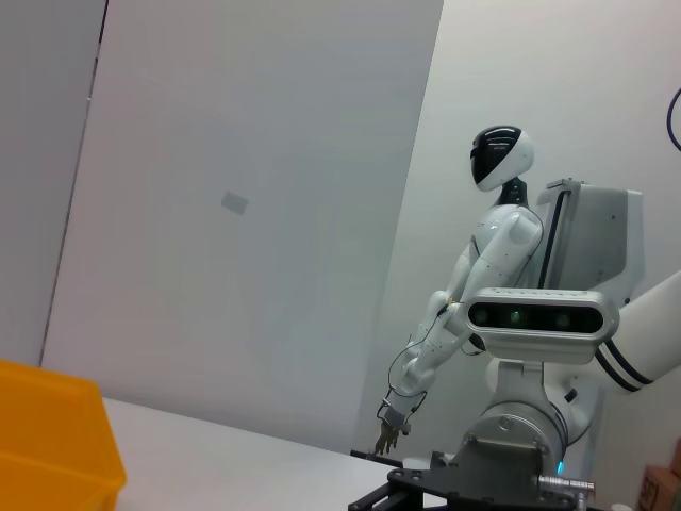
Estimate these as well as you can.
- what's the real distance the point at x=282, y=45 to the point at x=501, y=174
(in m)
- About 1.352 m, straight-line.
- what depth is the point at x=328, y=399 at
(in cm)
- 79.9 cm or so.
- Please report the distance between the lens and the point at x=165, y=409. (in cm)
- About 80.2 cm.
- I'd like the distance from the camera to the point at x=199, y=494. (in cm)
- It's about 58.0 cm away.
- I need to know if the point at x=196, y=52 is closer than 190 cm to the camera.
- Yes.
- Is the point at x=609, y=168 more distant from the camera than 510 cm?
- No.
